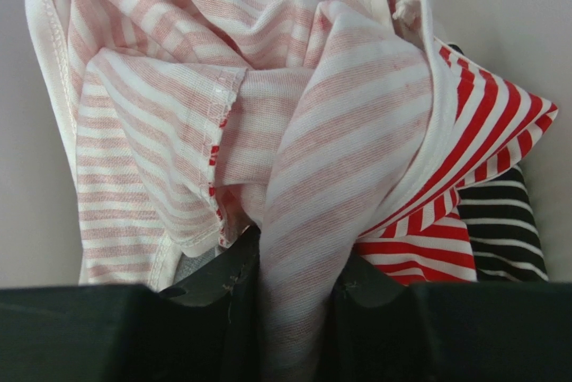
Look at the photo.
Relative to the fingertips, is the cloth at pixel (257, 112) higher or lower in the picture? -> higher
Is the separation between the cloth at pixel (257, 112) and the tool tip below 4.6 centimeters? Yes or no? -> no
